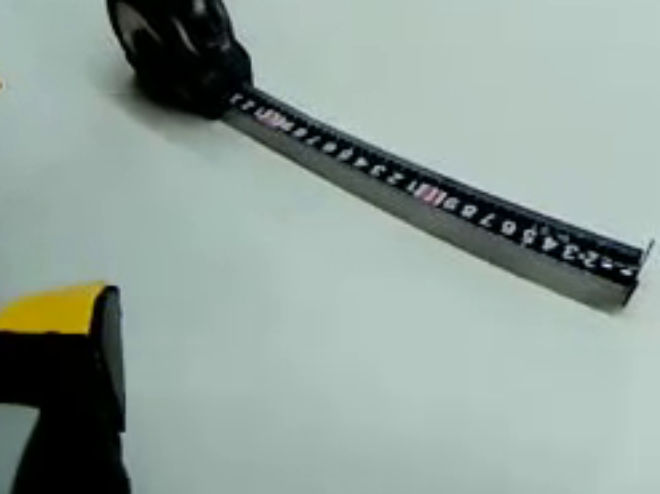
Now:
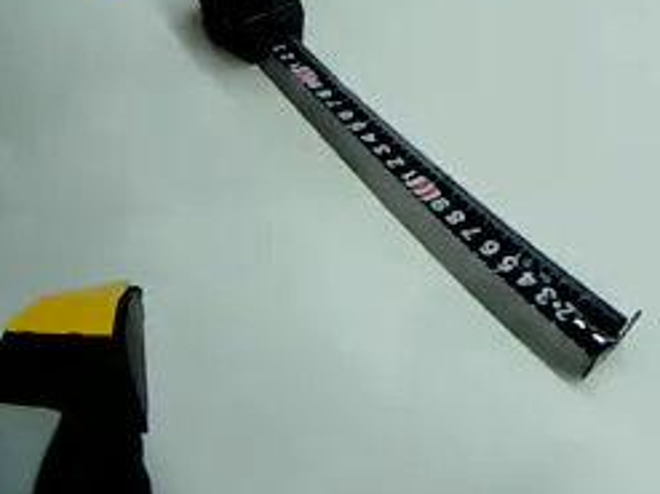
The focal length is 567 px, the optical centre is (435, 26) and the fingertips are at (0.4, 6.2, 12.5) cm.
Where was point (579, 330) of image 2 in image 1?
[608, 270]
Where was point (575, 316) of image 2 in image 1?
[601, 260]
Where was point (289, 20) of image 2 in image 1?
[240, 69]
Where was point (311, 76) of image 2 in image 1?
[278, 118]
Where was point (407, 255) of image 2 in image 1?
[427, 252]
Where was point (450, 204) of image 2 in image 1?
[459, 201]
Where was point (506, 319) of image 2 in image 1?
[540, 279]
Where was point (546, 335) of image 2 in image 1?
[579, 282]
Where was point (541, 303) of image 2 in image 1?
[569, 258]
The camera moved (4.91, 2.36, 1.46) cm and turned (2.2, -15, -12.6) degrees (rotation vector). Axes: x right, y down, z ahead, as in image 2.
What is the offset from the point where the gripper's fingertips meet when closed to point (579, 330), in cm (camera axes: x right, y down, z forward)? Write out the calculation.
In image 1: (608, 270)
Lens distortion: significant, but it mostly cancels in the depth
Corrected for the turn = (608, 270) rotated by (-2.2, 15, 12.6) degrees = (721, 380)
Disparity in x = 721 - 579 = 142 px
Pixels from centre = 721 - 435 = 286 px
Depth = (focal length * move right - pixels from centre * move ahead) / disparity = (567 * 4.91 - 286 * 1.46) / 142 = (2783.97 - 417.56) / 142 = 2366.41 / 142 = 16.7 cm
Right of the camera ≈ 4.8 cm
Down from the camera ≈ 10.3 cm
Offset = (right, down, depth) - fingertips = (4.8, 10.3, 16.7) - (0.4, 6.2, 12.5) = (4.4, 4.1, 4.2) cm
If I closed now, would that point be between the fingertips? no
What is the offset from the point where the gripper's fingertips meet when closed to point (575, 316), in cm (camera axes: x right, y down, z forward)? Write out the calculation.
In image 1: (601, 260)
Lens distortion: significant, but it mostly cancels in the depth
Corrected for the turn = (601, 260) rotated by (-2.2, 15, 12.6) degrees = (715, 366)
Disparity in x = 715 - 575 = 140 px
Pixels from centre = 715 - 435 = 280 px
Depth = (focal length * move right - pixels from centre * move ahead) / disparity = (567 * 4.91 - 280 * 1.46) / 140 = (2783.97 - 408.8) / 140 = 2375.17 / 140 = 17.0 cm
Right of the camera ≈ 4.7 cm
Down from the camera ≈ 9.9 cm
Offset = (right, down, depth) - fingertips = (4.7, 9.9, 17.0) - (0.4, 6.2, 12.5) = (4.3, 3.7, 4.5) cm
If I closed now, would that point be between the fingertips? no
